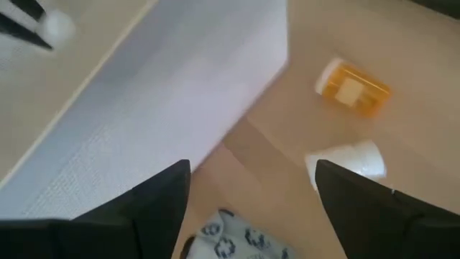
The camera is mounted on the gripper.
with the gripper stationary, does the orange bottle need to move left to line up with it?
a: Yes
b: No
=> a
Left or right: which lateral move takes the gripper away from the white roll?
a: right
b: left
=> b
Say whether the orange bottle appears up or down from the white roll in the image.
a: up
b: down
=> a
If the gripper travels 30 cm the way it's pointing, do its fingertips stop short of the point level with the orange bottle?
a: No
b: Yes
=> a
